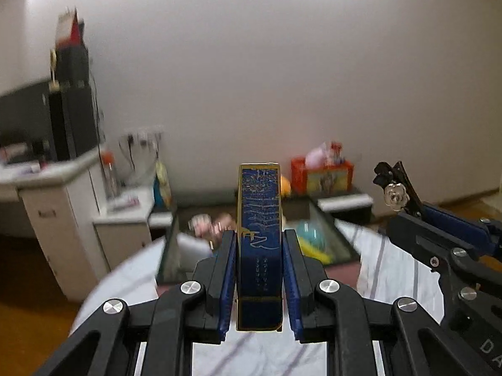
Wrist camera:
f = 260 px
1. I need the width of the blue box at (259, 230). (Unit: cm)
~1.8 centimeters
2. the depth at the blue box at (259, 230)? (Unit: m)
~0.113 meters
